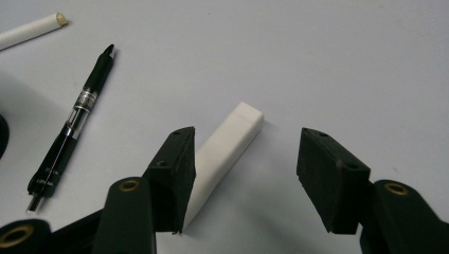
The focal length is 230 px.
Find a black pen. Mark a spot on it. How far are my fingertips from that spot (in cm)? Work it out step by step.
Where the fingertips would meet: pixel (242, 140), depth ≈ 11.2 cm
Black pen: pixel (46, 178), depth ≈ 15.1 cm
Ahead = object depth - fingertip depth = 15.1 - 11.2 = 3.9 cm
Right of the fingertips ≈ -12.6 cm
Down from the fingertips ≈ 2.8 cm
Distance = √(ahead² + right² + down²) = √(3.9² + (-12.6)² + 2.8²) = 13.5 cm
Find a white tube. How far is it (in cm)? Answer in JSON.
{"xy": [19, 34], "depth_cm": 22.6}
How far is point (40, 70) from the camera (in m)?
0.212
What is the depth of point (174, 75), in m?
0.198
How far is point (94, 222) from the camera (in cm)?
6.2
